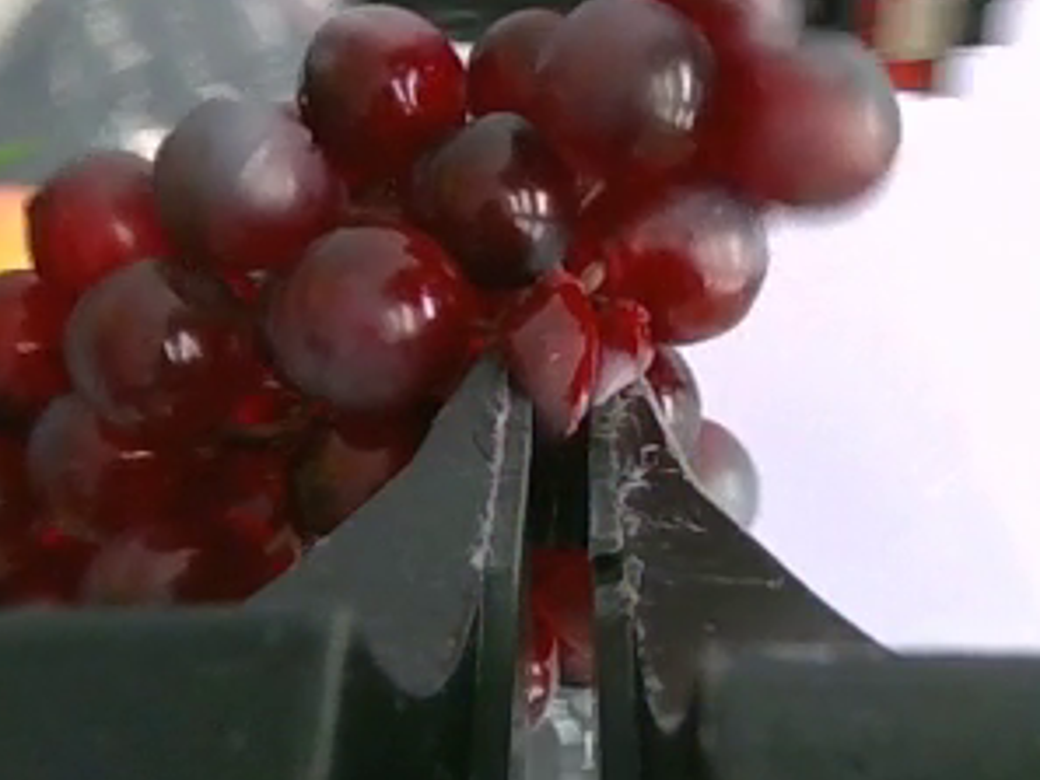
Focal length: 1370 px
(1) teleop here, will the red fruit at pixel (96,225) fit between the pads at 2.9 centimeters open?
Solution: yes
